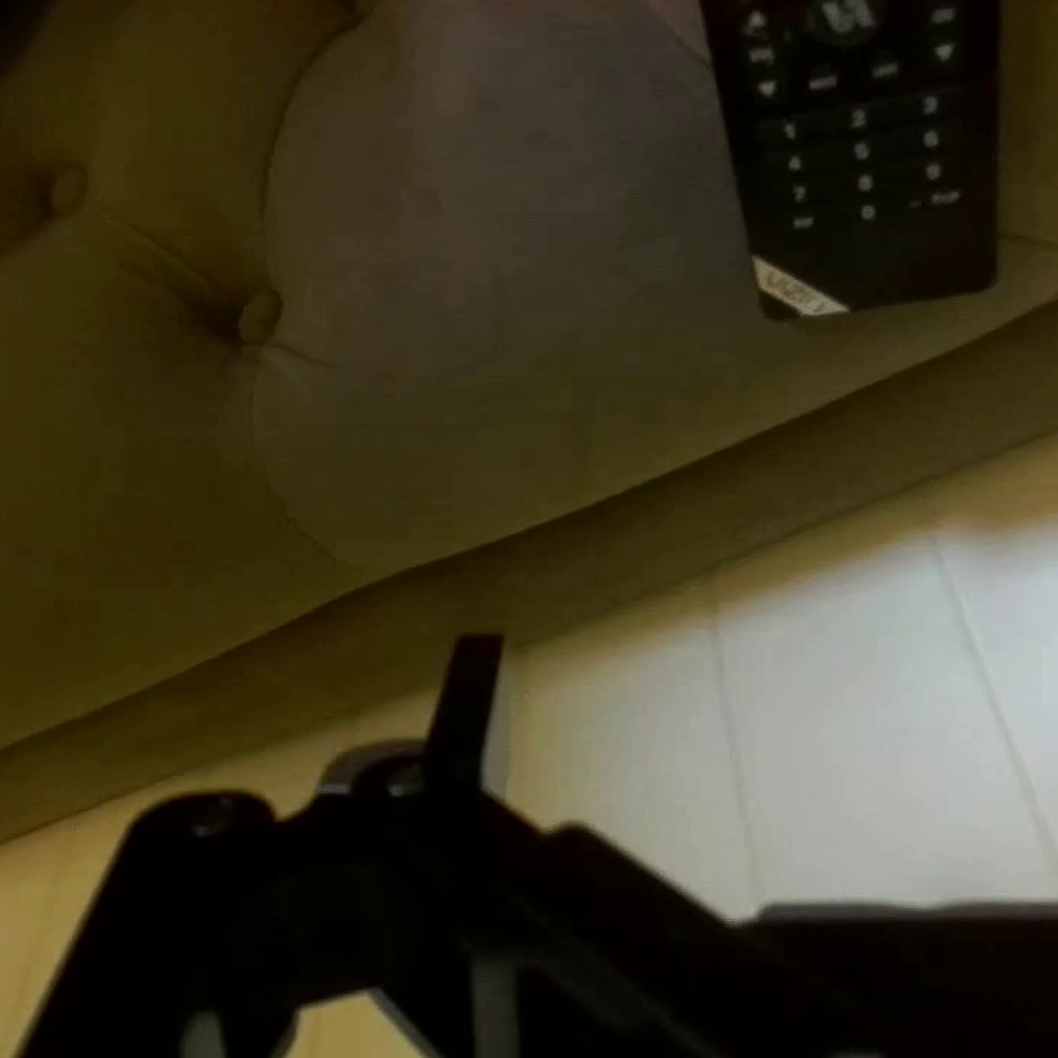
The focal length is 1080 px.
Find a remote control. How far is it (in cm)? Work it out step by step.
Pixel: (869, 160)
Endpoints: (732, 158), (997, 158)
Size in pixels = 997 - 732 = 265 px
Physical size ≈ 5.5 cm
Distance = focal length × physical size / size in pixels = 1080 × 5.5 / 265 = 22.4 cm
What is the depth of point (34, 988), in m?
0.45
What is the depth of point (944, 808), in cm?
31.4
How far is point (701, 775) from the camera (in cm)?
35.9
